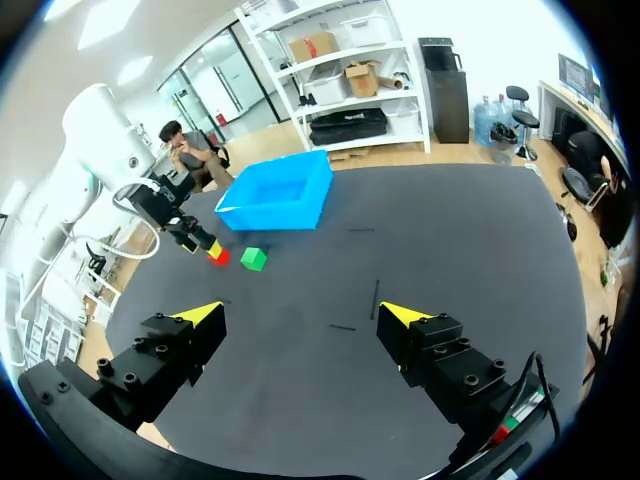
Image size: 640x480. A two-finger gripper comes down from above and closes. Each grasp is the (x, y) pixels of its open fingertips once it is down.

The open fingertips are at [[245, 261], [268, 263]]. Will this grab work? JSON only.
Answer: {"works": true}

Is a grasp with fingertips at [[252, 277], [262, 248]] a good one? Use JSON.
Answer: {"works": true}

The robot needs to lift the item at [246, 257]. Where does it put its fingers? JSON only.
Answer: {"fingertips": [[248, 275], [263, 248]]}

